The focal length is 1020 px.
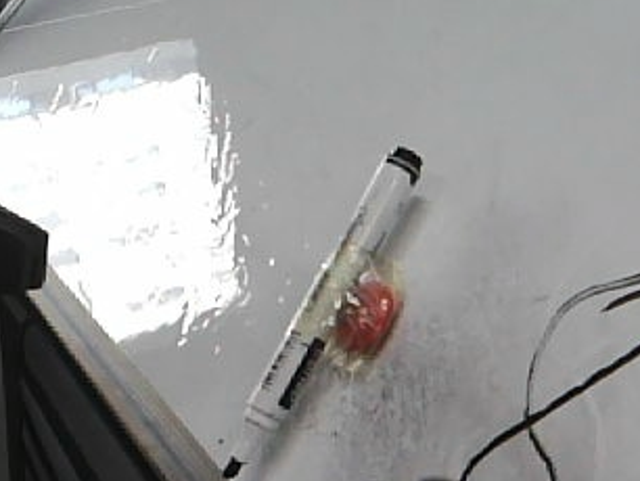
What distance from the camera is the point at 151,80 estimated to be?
0.643m

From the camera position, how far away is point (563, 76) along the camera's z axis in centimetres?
38.5

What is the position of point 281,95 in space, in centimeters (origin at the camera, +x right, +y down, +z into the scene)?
(-1.9, -7.3, 52.5)

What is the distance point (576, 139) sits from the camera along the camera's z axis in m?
0.363

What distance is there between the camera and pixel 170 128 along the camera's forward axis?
1.945ft

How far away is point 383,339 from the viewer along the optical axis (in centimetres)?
37.9

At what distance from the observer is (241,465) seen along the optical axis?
0.396 meters

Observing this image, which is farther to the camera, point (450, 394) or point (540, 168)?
point (540, 168)

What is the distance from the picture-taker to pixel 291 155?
48.8 centimetres

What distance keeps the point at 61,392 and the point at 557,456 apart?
363 mm

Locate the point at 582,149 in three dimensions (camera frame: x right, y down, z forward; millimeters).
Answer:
(93, -32, 358)

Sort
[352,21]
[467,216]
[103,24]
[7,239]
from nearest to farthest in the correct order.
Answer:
[7,239], [467,216], [352,21], [103,24]

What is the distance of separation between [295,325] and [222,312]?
9.0 cm

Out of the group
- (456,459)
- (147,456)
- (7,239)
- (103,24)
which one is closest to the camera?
(456,459)

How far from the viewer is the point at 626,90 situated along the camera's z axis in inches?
14.09

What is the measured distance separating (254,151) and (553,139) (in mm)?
186

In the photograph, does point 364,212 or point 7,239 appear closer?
point 7,239

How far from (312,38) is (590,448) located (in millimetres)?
302

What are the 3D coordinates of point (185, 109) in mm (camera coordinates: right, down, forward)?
(-76, -74, 593)

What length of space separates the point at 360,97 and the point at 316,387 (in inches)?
5.89

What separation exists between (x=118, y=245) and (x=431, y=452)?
0.924 feet

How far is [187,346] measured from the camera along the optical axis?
1.529ft

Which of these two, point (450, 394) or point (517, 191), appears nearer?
point (450, 394)
